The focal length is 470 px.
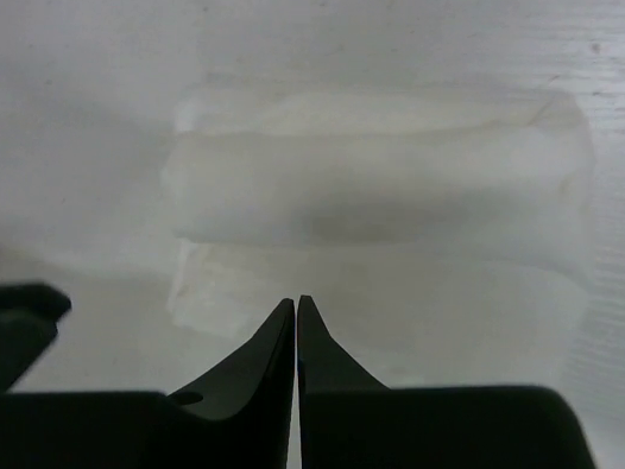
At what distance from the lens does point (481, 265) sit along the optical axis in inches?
7.28

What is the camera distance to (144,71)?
24.1 cm

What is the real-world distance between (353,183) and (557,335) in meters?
0.10

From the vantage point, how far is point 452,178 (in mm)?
183

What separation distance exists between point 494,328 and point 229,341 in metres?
0.13

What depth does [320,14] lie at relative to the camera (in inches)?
7.85

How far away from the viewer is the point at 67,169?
27.3 cm

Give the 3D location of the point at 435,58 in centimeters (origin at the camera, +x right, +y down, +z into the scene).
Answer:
(4.8, -6.8, 18.3)

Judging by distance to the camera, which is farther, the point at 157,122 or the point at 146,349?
the point at 146,349

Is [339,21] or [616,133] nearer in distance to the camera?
[616,133]

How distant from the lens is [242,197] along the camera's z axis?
0.22 m

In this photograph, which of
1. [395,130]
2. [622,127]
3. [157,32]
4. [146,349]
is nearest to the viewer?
[622,127]

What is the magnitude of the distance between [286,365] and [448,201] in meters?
0.12

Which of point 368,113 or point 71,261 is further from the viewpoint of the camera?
point 71,261

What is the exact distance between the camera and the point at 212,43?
222 mm

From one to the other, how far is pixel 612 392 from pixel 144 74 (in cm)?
25.4

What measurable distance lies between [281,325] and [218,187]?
0.418 ft

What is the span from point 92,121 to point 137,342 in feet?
0.42

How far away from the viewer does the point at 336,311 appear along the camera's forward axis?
213 mm

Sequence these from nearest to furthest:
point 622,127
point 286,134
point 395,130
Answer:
point 622,127 < point 395,130 < point 286,134

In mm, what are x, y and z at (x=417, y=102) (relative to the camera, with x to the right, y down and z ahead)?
(42, -52, 187)

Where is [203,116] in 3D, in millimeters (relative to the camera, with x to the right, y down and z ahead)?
(-53, -57, 229)

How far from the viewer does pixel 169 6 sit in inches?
9.04
